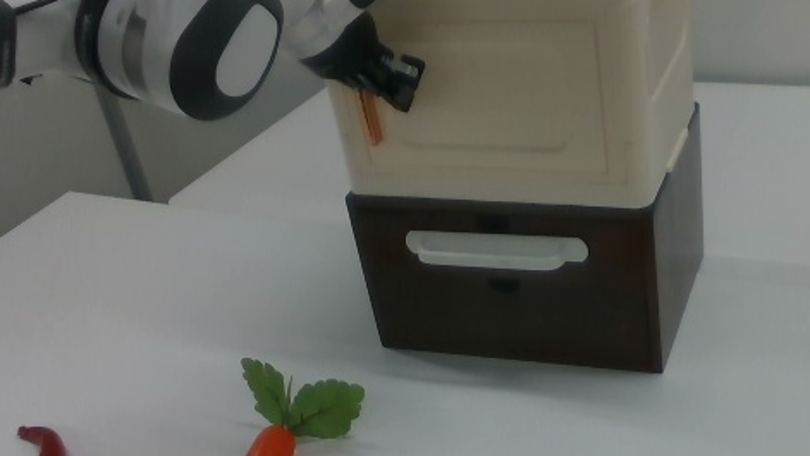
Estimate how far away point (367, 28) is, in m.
0.914
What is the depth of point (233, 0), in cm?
75.4
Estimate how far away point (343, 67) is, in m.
0.917
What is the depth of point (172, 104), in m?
0.776
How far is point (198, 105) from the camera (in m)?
0.772
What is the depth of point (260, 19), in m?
0.770
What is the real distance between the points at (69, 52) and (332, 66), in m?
0.216
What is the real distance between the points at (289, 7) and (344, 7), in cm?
5.2
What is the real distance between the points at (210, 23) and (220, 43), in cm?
1.6
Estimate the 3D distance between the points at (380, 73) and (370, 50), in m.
0.034
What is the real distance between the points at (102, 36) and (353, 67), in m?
0.222
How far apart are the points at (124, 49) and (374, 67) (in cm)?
24.3
